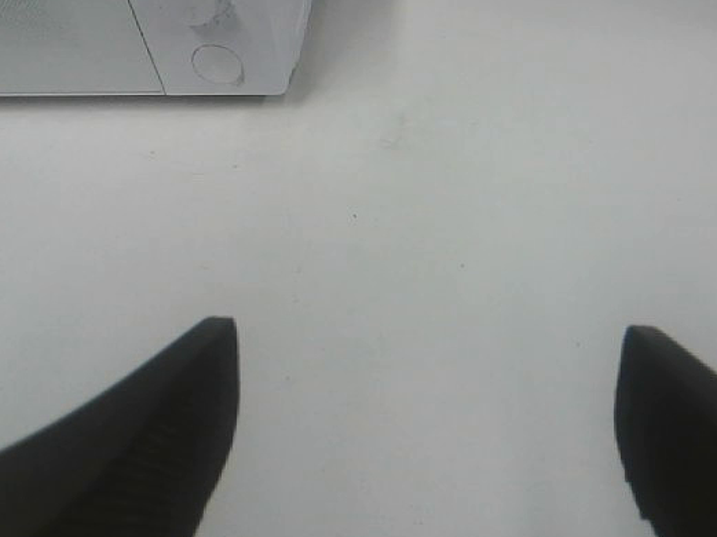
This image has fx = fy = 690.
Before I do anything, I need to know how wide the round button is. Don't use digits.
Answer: Thirty-four millimetres.
